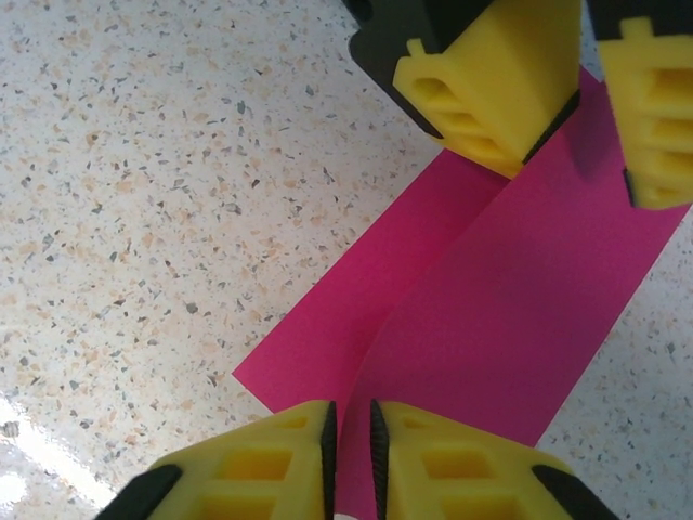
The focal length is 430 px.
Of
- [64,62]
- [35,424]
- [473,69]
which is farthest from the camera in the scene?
[64,62]

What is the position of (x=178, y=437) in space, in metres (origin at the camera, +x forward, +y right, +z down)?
(0.133, -0.054, 0.055)

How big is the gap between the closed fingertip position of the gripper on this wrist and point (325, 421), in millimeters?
18

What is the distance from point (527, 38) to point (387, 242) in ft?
0.256

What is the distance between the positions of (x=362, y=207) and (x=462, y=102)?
68mm

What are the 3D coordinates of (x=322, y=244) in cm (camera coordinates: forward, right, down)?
(15.1, -0.9, -0.7)

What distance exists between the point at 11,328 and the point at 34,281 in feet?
0.052

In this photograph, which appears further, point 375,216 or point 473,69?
point 375,216

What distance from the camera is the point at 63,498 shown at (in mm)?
125

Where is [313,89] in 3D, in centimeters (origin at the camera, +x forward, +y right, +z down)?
(16.1, -1.3, -6.7)

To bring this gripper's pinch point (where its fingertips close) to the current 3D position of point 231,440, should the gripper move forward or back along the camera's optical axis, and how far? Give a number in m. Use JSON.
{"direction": "back", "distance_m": 0.023}

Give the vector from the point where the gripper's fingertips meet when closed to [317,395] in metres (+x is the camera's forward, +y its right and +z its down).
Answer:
(0.047, -0.011, 0.009)

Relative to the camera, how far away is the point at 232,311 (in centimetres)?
14.2

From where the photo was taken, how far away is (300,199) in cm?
15.3

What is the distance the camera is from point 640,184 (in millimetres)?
91

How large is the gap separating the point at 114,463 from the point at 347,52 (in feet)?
0.542

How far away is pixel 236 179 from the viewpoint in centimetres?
15.0

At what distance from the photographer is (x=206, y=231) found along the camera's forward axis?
14.6 centimetres

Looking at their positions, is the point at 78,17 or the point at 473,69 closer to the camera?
the point at 473,69

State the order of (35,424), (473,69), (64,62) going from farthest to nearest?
(64,62)
(35,424)
(473,69)

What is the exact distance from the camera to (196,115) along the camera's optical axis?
0.499 ft

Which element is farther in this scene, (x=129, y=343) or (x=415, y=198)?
(x=415, y=198)

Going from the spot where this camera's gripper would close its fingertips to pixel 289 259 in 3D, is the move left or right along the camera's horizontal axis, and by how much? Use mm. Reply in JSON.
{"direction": "left", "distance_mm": 22}

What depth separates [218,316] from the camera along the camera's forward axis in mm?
141

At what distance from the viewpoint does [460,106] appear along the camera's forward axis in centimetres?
9.4

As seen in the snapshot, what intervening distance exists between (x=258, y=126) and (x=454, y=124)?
7.9cm

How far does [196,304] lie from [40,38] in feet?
0.360
